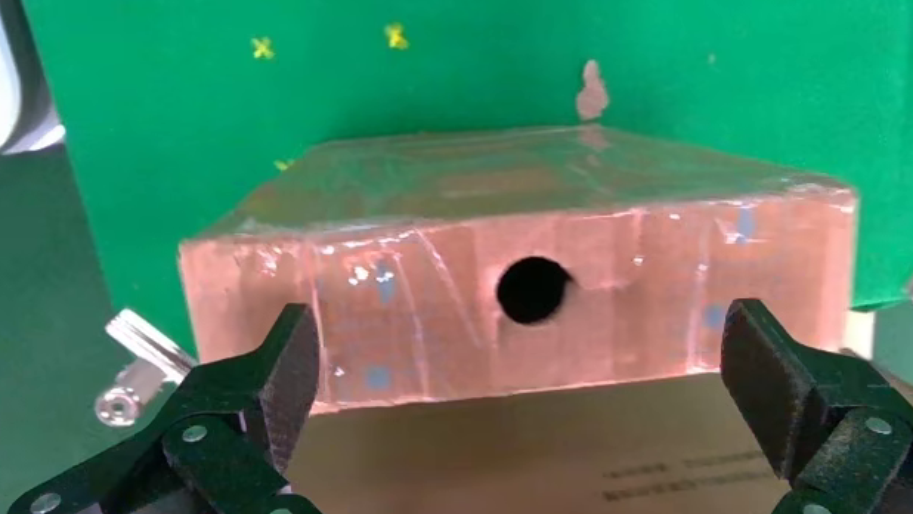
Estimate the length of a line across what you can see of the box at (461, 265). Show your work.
Real size ≈ 16.7 cm
Endpoints: (185, 289), (855, 232)
Apparent size = √((855 - 185)² + (289 - 232)²) = 672 px
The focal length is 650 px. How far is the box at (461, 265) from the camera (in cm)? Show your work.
Distance = focal length × real size / apparent size = 650 × 16.7 / 672 = 16.2 cm
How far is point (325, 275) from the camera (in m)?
0.15
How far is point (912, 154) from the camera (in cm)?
40.5
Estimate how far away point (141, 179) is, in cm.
38.0
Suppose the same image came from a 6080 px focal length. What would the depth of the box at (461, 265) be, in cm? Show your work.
Distance = focal length × real size / apparent size = 6080 × 16.7 / 672 = 151.1 cm
